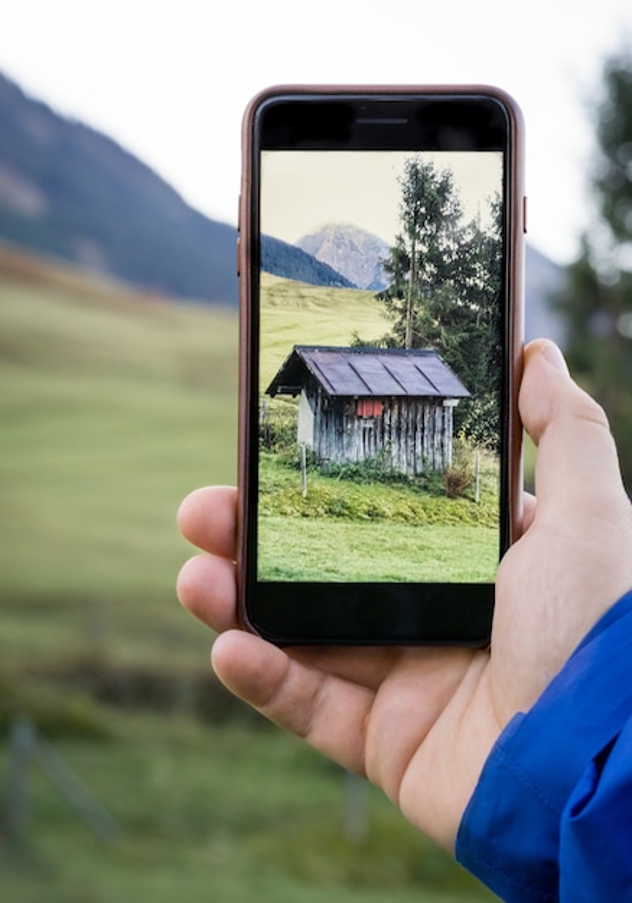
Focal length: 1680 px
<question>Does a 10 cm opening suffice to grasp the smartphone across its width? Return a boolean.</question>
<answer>true</answer>
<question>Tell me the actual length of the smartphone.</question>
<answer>about 15.9 cm</answer>
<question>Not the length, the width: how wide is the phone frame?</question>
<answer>about 7.9 cm</answer>
